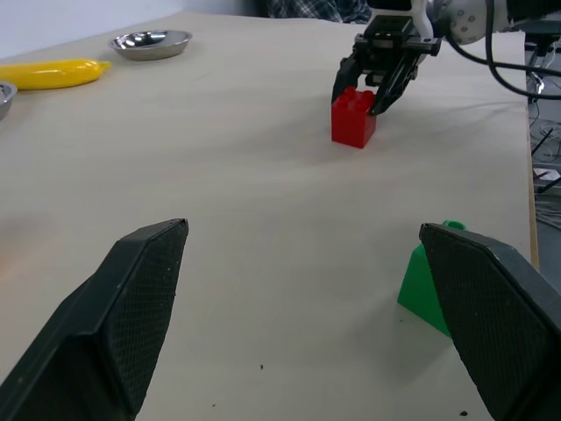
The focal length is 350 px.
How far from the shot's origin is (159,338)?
0.080 metres

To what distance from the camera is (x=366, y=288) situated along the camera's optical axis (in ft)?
0.609

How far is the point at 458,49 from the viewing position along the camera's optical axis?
1.226 ft

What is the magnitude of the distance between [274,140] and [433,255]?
0.822ft

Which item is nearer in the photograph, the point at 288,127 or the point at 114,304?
the point at 114,304

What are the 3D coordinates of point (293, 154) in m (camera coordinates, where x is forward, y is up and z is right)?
(0.307, 0.050, 0.011)

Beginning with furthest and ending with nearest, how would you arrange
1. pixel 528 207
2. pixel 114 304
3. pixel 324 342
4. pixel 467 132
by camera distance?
pixel 467 132 > pixel 528 207 > pixel 324 342 > pixel 114 304

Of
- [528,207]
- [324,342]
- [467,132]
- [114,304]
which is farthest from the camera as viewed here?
[467,132]

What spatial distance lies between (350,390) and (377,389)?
11 millimetres

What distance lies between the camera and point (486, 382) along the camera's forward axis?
70 millimetres

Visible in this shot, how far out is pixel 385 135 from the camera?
0.328 m

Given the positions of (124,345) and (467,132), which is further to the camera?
(467,132)

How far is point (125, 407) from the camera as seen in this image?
2.57 inches

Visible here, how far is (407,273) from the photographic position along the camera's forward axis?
171 millimetres

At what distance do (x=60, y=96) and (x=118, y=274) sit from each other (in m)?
0.488

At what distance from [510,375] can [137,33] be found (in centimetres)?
74.0

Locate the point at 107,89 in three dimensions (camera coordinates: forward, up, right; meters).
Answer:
(0.467, 0.166, -0.236)

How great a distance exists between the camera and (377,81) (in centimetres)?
35.3

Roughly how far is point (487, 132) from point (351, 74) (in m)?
0.143

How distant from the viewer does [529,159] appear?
11.43 inches

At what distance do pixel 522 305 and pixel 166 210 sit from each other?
22.5cm

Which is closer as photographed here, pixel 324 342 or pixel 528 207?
pixel 324 342

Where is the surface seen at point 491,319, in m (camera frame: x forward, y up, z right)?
(0.069, -0.022, 0.043)
